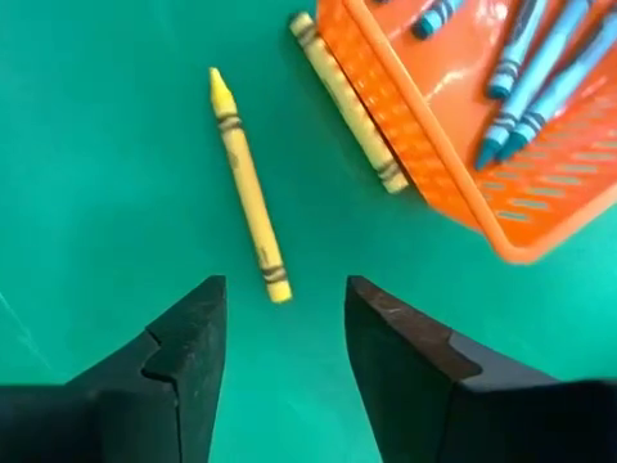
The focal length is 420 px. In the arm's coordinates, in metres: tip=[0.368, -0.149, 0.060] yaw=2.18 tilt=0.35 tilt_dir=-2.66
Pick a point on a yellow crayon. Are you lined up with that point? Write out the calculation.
Yellow crayon: at (275, 277)
Where the gripper would land: (274, 275)
Error right in the picture ~ 0.001 m
Error up in the picture ~ -0.001 m
Picture right, in the arm's axes = (cos(yaw), sin(yaw)) = (cos(2.18), sin(2.18)) = (-0.572, 0.820)
Picture up, in the arm's axes = (-sin(yaw), cos(yaw)) = (-0.820, -0.572)
Move = error right * picture right + error up * picture up = 0.001 * (-0.572, 0.820) + (-0.001) * (-0.820, -0.572) = (0.000, 0.001) m
Target = tip + move = (0.368, -0.149) + (0.000, 0.001) = (0.368, -0.148) m
Distance to move = sqrt(0.000**2 + 0.001**2) = 0.001 m
Lined up (within 0.02 m)? 0.001 < 0.02, so yes
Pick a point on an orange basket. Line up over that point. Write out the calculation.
Orange basket: at (535, 197)
Where the gripper would land: (274, 275)
Error right in the picture ~ 0.085 m
Error up in the picture ~ 0.029 m
Picture right, in the arm's axes = (cos(yaw), sin(yaw)) = (cos(2.18), sin(2.18)) = (-0.572, 0.820)
Picture up, in the arm's axes = (-sin(yaw), cos(yaw)) = (-0.820, -0.572)
Move = error right * picture right + error up * picture up = 0.085 * (-0.572, 0.820) + 0.029 * (-0.820, -0.572) = (-0.072, 0.053) m
Target = tip + move = (0.368, -0.149) + (-0.072, 0.053) = (0.296, -0.096) m
Distance to move = sqrt((-0.072)**2 + 0.053**2) = 0.089 m
Already lined up (within 0.02 m)? 0.089 >= 0.02, so no
